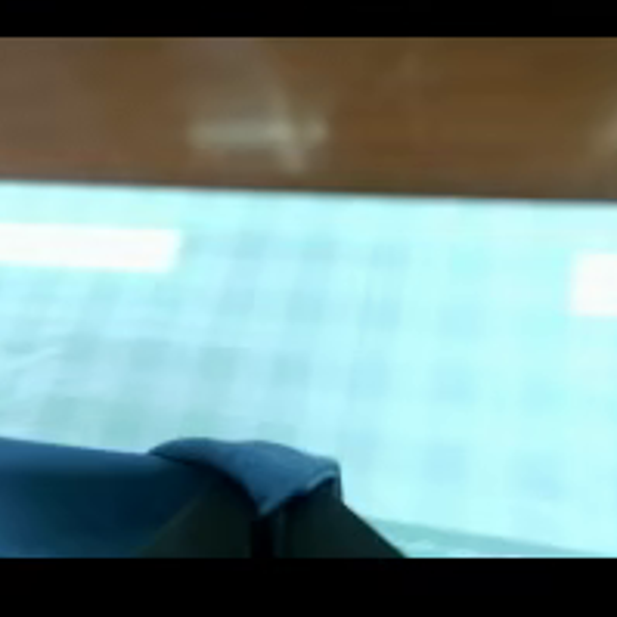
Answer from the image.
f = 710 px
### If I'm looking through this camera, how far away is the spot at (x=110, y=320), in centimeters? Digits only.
77.0

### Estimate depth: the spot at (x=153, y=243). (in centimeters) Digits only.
82.2

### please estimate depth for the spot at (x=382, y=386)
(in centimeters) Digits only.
68.4

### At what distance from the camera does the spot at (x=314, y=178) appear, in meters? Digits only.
0.835

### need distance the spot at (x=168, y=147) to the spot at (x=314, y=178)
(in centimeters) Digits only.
18.1

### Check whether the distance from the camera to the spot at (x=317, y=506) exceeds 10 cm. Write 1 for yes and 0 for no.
1

